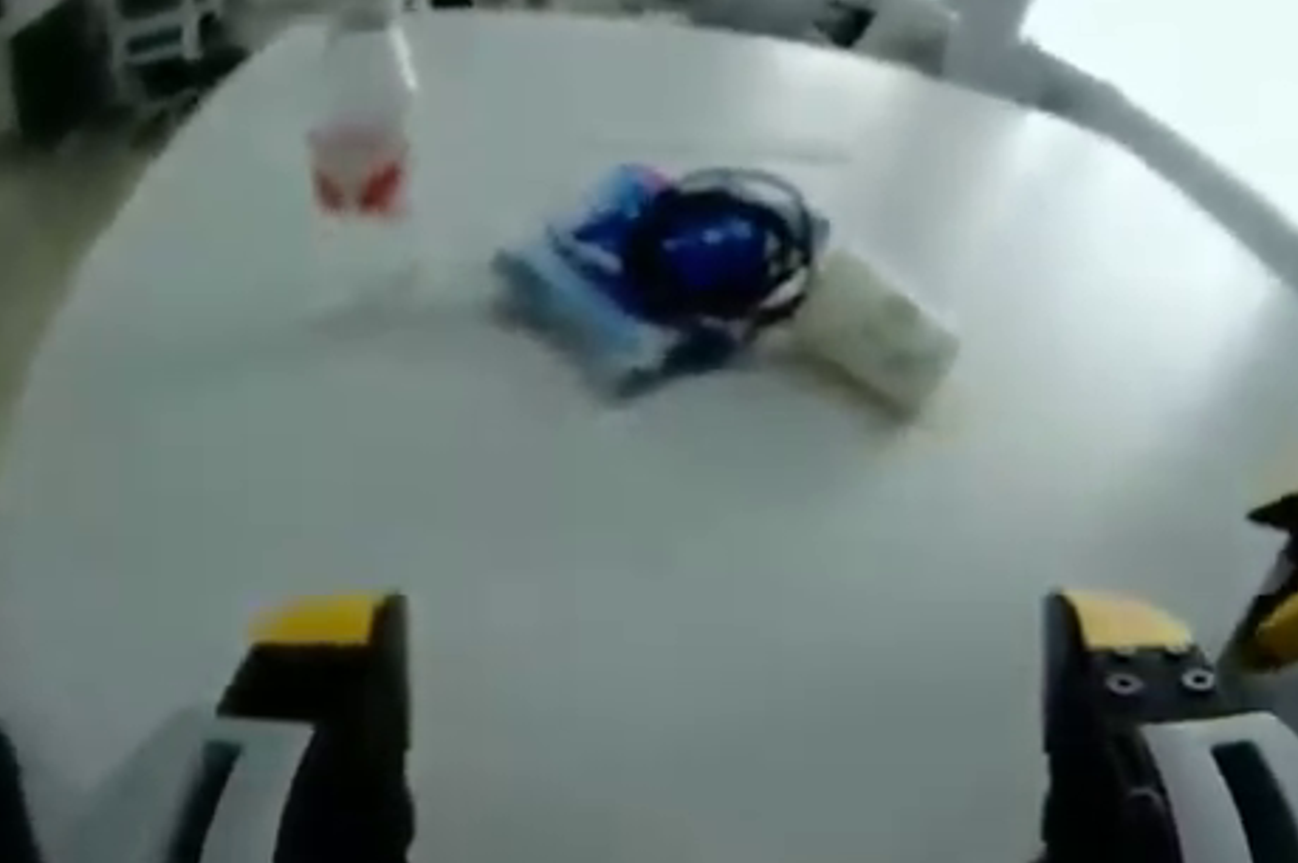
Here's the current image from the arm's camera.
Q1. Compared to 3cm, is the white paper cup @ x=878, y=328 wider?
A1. yes

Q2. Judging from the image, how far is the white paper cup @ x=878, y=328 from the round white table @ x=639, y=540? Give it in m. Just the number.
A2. 0.158

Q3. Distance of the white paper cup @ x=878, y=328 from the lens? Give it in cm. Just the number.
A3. 29.7

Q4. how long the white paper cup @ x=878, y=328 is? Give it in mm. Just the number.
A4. 82

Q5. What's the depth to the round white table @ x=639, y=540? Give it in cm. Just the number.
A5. 22.6

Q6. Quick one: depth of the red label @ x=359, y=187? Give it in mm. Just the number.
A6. 227

